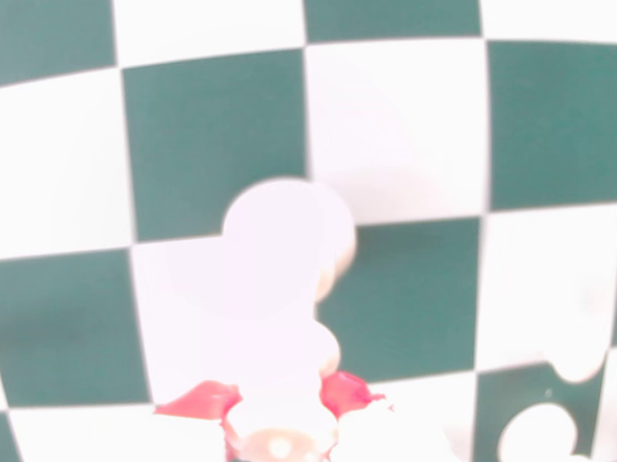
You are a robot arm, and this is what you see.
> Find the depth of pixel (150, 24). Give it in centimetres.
~13.4 centimetres.
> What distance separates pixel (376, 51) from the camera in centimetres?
~13.9 centimetres.
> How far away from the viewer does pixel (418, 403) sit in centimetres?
~16.0 centimetres.
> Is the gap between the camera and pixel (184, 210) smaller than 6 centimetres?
Nope.
